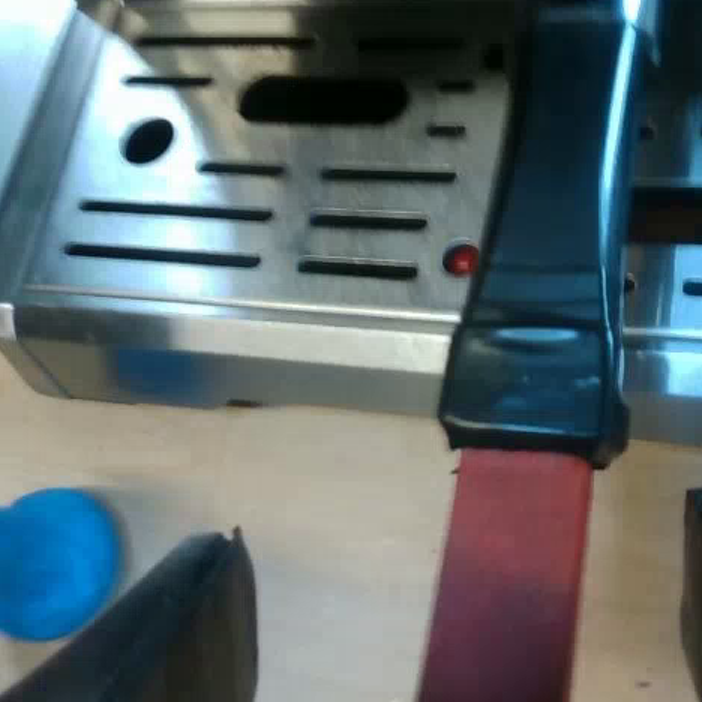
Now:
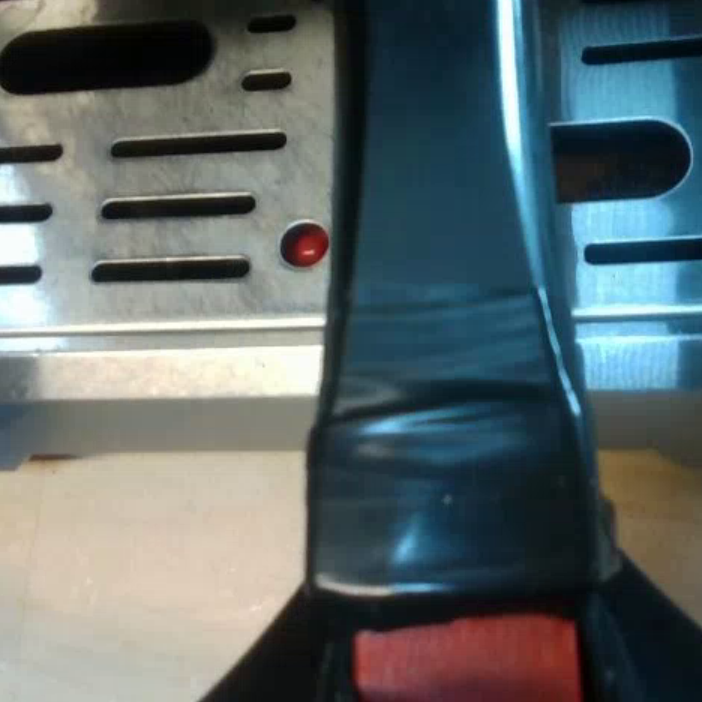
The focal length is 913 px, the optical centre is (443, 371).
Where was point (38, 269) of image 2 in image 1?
[258, 258]
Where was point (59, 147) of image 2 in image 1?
[281, 167]
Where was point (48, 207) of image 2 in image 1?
[270, 212]
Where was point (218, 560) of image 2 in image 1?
[358, 501]
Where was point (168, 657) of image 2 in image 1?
[312, 572]
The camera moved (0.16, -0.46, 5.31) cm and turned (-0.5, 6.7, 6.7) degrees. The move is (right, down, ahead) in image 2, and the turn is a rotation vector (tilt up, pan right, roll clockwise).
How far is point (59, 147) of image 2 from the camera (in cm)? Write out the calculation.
Match in image 1: (281, 167)
Lens distortion: small
With the camera's turn undone = (281, 167) rotated by (0.5, -6.7, -6.7) degrees = (144, 180)
Parallax in x = 144 - 59 = 85 px
Pixels from centre = 144 - 443 = -299 px
Depth = (focal length * move right - pixels from centre * move ahead) / parallax = (913 * 0.16 - (-299) * 5.31) / 85 = (146.08 - (-1587.69)) / 85 = 1733.77 / 85 = 20.4 cm
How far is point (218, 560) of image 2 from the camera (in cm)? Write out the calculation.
Match in image 1: (358, 501)
Lens distortion: small
With the camera's turn undone = (358, 501) rotated by (0.5, -6.7, -6.7) degrees = (265, 510)
Parallax in y = 510 - 560 = -50 px
Pixels from centre = 510 - 371 = 139 px
Depth = (focal length * move down - pixels from centre * move ahead) / parallax = (913 * (-0.46) - 139 * 5.31) / (-50) = (-419.98 - 738.09) / (-50) = -1158.07 / (-50) = 23.2 cm
